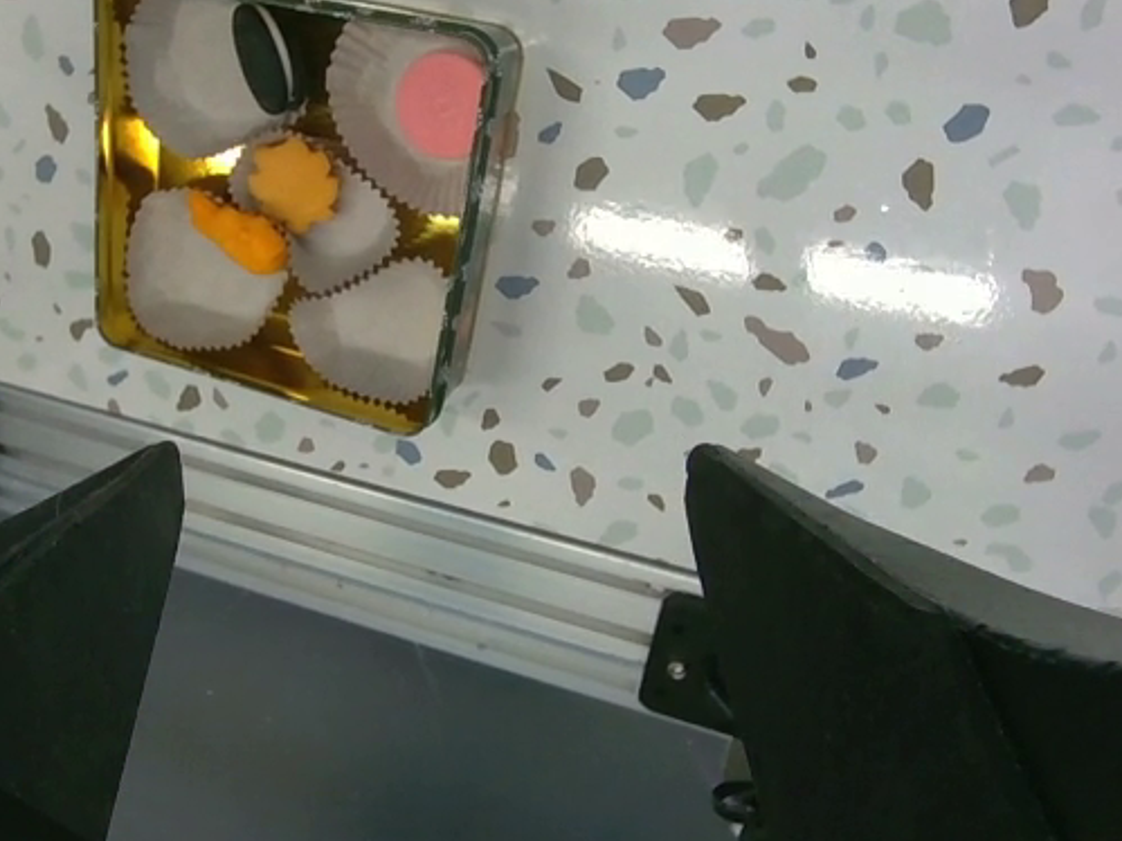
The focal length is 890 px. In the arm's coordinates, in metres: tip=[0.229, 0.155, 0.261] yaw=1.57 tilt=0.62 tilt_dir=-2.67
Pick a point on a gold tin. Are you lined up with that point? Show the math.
Gold tin: at (136, 165)
Going straight down, the gripper lands at: (623, 213)
Offset right in the image ≈ -0.220 m
Offset up in the image ≈ 0.017 m
Image right, in the arm's axes = (cos(yaw), sin(yaw)) = (cos(1.57), sin(1.57)) = (0.001, 1.000)
Image up, in the arm's axes = (-sin(yaw), cos(yaw)) = (-1.000, 0.001)
Move = offset right · image right + offset up · image up = -0.220 · (0.001, 1.000) + 0.017 · (-1.000, 0.001) = (-0.017, -0.220) m
Target = tip + move = (0.229, 0.155) + (-0.017, -0.220) = (0.212, -0.065) m
Length of the move = √((-0.017)² + (-0.220)²) = 0.221 m
Lined up (within 0.02 m)? 0.221 ≥ 0.02, so no
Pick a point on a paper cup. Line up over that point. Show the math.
Paper cup: at (369, 333)
Going straight down, the gripper lands at: (623, 213)
Offset right in the image ≈ -0.112 m
Offset up in the image ≈ -0.059 m
Image right, in the arm's axes = (cos(yaw), sin(yaw)) = (cos(1.57), sin(1.57)) = (0.001, 1.000)
Image up, in the arm's axes = (-sin(yaw), cos(yaw)) = (-1.000, 0.001)
Move = offset right · image right + offset up · image up = -0.112 · (0.001, 1.000) + (-0.059) · (-1.000, 0.001) = (0.059, -0.112) m
Target = tip + move = (0.229, 0.155) + (0.059, -0.112) = (0.288, 0.043) m
Length of the move = √(0.059² + (-0.112)²) = 0.127 m
Lined up before moving (within 0.02 m)? 0.127 ≥ 0.02, so no
